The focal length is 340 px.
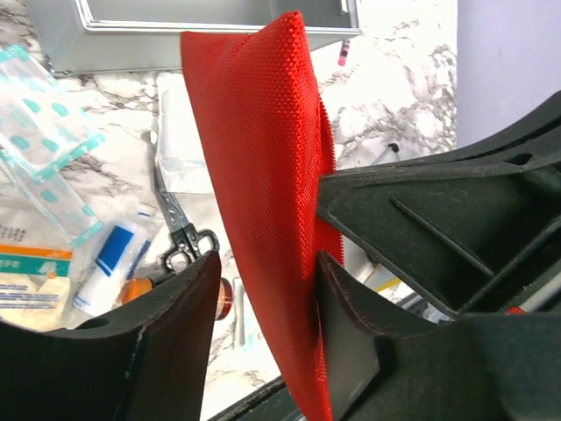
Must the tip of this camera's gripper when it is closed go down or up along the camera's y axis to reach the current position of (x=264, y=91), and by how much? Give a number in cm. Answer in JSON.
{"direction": "up", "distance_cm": 5.6}

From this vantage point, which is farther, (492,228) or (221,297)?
(221,297)

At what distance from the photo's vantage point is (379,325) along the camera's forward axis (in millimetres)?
71

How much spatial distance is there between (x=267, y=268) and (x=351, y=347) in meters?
0.061

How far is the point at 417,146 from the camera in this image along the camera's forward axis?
663 mm

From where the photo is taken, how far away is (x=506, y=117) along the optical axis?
0.730 m

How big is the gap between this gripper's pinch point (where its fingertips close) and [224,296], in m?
0.210

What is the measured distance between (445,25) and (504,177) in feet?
2.410

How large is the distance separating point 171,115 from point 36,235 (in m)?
0.152

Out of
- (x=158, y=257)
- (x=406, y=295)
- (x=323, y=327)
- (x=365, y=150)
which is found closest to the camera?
(x=323, y=327)

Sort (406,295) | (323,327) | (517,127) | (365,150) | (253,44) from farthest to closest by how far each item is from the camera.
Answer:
(406,295), (365,150), (517,127), (323,327), (253,44)

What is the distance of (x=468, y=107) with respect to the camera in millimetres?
780

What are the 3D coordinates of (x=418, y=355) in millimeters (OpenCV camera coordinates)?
(18, 19, 45)

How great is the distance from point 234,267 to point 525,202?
1.041 ft

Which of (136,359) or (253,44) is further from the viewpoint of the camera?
(253,44)

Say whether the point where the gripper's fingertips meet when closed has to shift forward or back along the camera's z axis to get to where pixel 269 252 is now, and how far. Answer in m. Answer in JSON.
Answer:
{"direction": "back", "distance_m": 0.022}

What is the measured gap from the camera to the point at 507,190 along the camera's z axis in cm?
13.1

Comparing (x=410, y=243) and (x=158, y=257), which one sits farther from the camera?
(x=158, y=257)

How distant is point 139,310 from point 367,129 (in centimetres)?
52.3

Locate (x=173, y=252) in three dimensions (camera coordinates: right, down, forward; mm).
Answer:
(-111, 38, 346)

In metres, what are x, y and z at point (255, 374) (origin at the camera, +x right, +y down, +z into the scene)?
(-0.036, 0.203, 0.436)

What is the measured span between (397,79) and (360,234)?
1.785 ft

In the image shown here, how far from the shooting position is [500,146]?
138 mm

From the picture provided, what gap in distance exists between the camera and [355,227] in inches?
5.64

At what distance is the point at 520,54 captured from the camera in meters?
0.695

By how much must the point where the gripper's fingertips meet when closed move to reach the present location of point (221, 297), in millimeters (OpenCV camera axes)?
(-55, 63, 190)

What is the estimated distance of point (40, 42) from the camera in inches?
10.12
